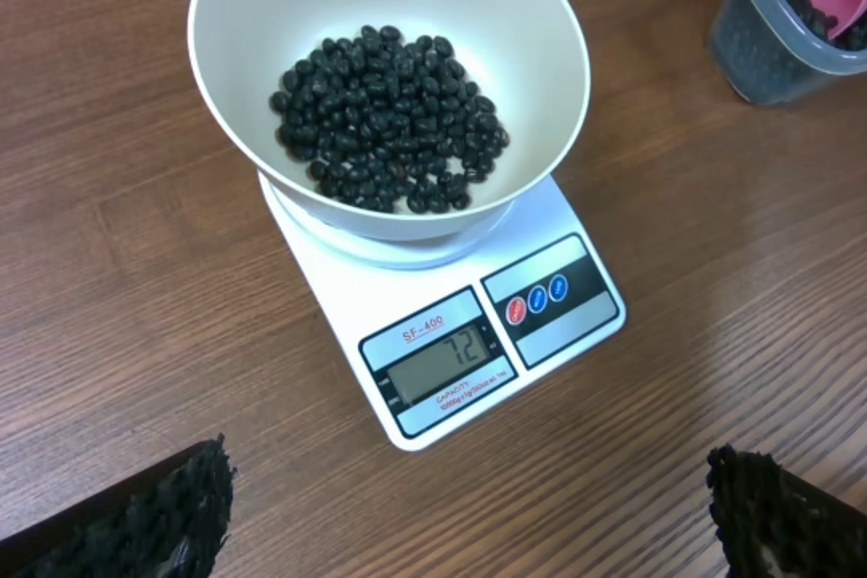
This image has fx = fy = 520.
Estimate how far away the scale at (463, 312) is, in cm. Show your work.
Actual size ≈ 15.0 cm
Opposite edges: (327, 319), (563, 194)
Size in pixels = √((563 − 327)² + (319 − 194)²) = 267 px
Distance = focal length × actual size ÷ size in pixels = 520 × 15.0 ÷ 267 = 29.2 cm
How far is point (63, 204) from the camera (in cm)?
26.8
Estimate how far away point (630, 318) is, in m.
0.319
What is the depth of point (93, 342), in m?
0.253
